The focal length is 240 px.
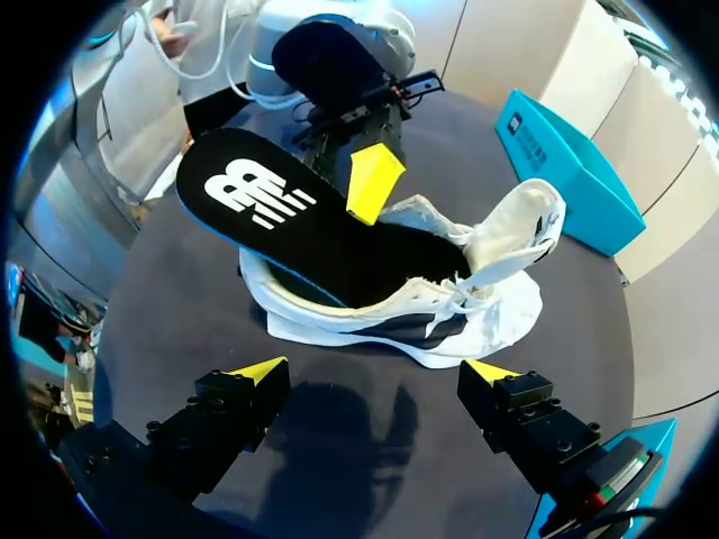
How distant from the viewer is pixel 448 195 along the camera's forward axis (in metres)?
0.327

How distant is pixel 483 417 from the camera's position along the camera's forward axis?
3.00 inches

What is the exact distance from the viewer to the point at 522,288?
8.08 inches

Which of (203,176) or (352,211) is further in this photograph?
(352,211)

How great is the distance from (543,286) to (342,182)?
32.4 cm

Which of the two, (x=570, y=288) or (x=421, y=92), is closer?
(x=421, y=92)

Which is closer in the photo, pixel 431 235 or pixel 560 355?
pixel 431 235

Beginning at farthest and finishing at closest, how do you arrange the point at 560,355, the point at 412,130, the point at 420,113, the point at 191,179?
the point at 420,113
the point at 412,130
the point at 560,355
the point at 191,179

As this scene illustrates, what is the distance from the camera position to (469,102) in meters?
0.571

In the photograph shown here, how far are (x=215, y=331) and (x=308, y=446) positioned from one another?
146 mm

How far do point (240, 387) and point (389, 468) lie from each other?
0.607ft

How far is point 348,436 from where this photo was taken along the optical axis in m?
0.179

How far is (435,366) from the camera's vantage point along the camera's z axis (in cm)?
20.7

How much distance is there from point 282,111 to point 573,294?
2.171ft

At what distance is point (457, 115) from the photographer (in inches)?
19.28

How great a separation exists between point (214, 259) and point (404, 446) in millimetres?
287

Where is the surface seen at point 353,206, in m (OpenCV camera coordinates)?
(-0.011, -0.035, 0.113)

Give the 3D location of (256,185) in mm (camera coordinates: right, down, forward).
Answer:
(-51, -39, 88)

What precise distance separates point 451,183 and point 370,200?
0.909 feet

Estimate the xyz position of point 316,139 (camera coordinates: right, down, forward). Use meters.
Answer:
(-0.048, -0.112, 0.166)

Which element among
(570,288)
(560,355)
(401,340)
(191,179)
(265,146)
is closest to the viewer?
(191,179)

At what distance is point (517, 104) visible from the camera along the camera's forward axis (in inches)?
14.68

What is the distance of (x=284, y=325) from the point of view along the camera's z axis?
7.73 inches
